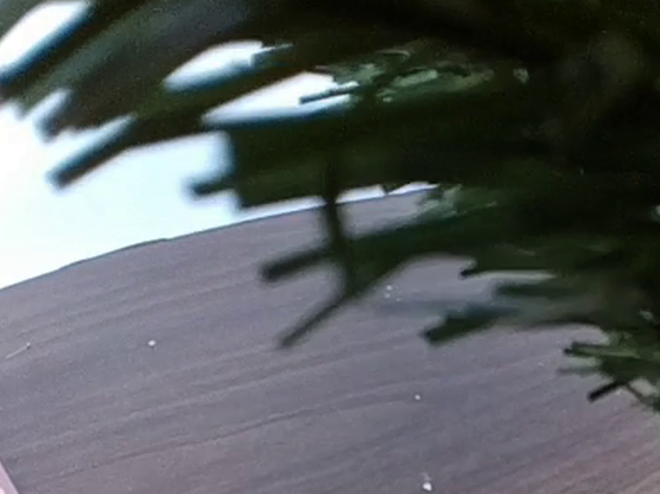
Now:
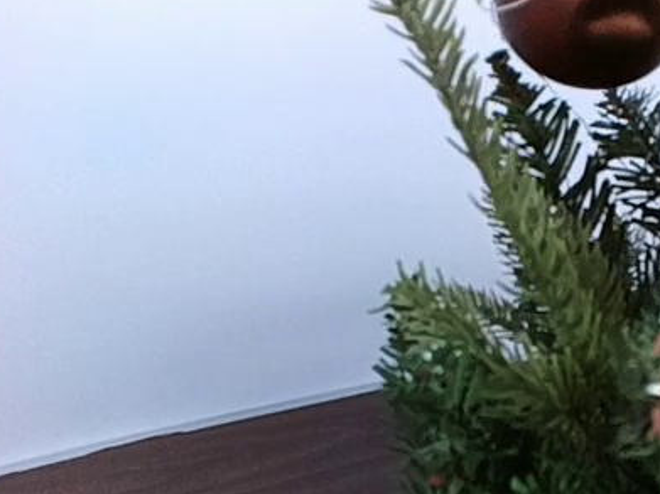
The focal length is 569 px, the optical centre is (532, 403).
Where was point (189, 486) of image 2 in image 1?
[163, 285]
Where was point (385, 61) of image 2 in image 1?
out of view
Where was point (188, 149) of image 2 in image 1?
out of view
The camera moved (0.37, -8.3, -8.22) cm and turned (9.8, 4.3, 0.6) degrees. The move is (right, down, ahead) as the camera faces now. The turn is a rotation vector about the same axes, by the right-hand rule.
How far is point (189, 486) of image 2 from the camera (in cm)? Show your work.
Match in image 1: (163, 285)
Lens distortion: too large to triangulate
Estimated depth ≈ 37.2 cm
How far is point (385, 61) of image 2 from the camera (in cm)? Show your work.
Match in image 1: out of view, so can't triangulate
Estimated depth ≈ 41.1 cm
